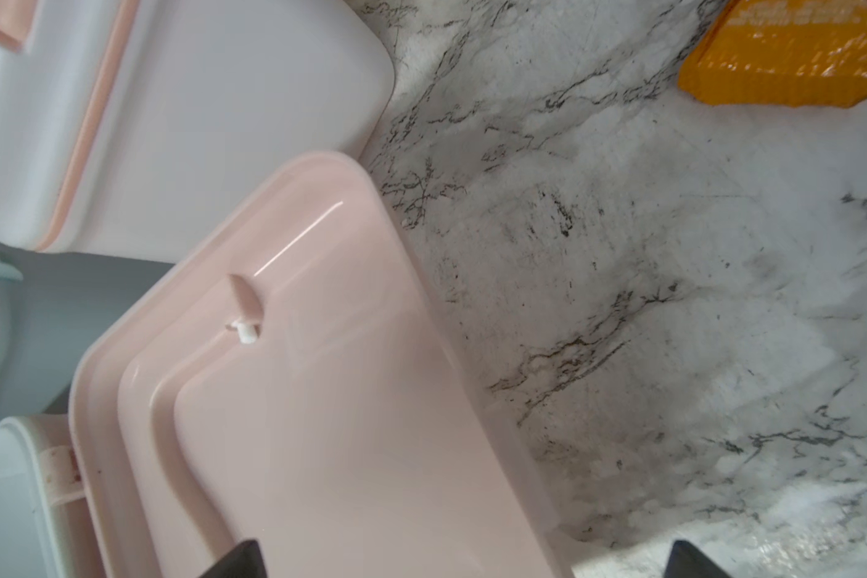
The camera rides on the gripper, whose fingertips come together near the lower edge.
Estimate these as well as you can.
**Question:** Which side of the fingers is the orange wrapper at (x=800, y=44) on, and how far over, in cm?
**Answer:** Right: 11.9 cm.

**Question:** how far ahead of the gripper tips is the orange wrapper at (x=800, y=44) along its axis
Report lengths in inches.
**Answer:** About 4.5 in.

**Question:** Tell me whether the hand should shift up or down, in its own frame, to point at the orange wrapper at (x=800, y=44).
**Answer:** Up.

